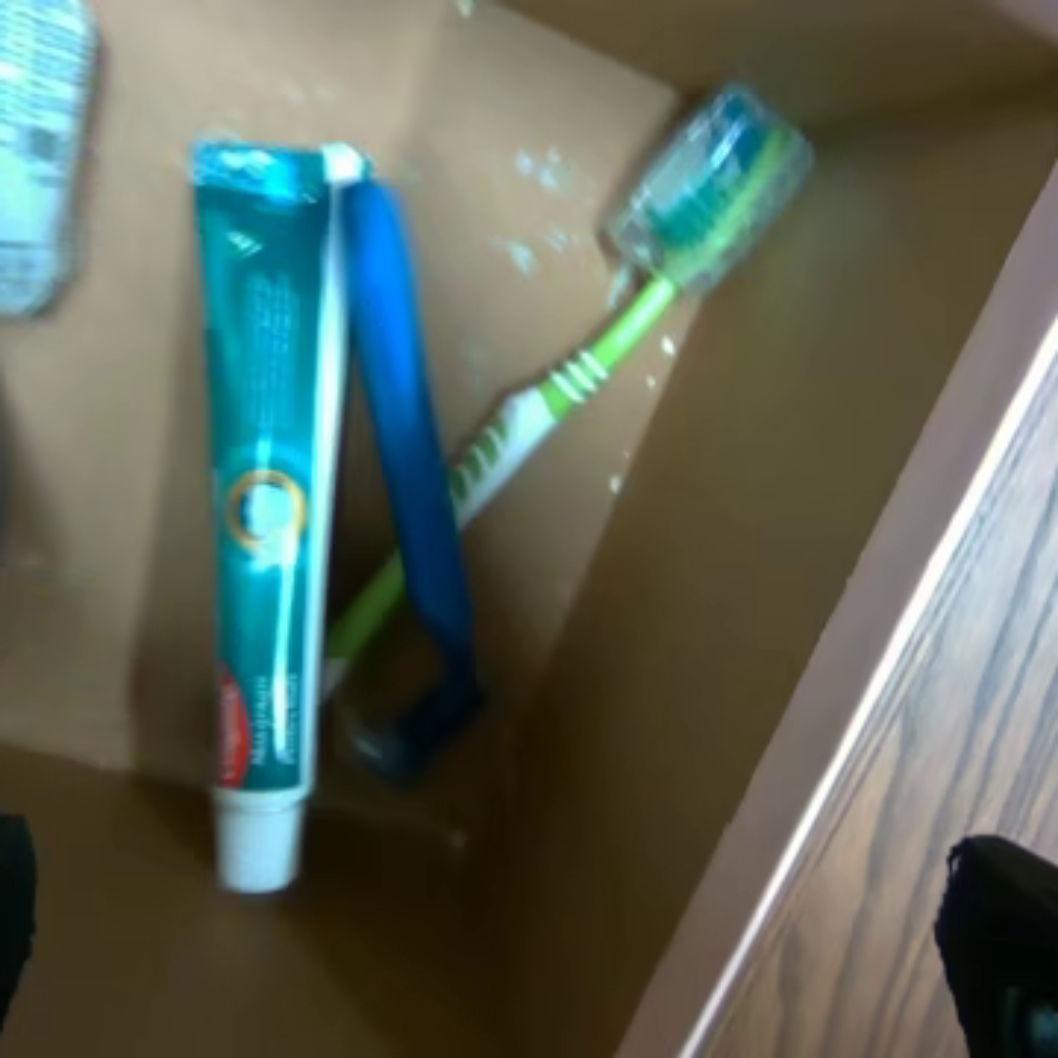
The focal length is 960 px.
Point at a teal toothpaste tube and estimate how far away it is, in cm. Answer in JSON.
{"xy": [271, 189], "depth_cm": 18.3}
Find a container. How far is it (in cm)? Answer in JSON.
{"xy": [518, 915], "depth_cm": 19.6}
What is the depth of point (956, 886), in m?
0.09
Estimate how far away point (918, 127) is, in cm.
15.0
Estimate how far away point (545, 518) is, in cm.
21.8
